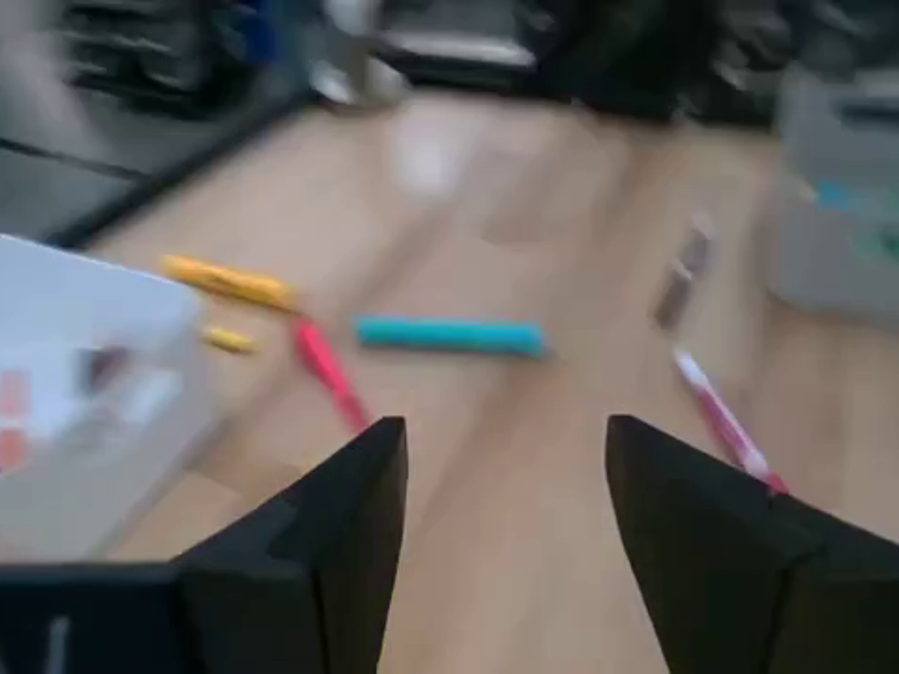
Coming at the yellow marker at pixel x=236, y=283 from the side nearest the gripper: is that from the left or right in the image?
right

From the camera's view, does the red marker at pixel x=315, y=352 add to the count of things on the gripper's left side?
yes

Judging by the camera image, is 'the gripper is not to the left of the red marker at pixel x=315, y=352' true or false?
true

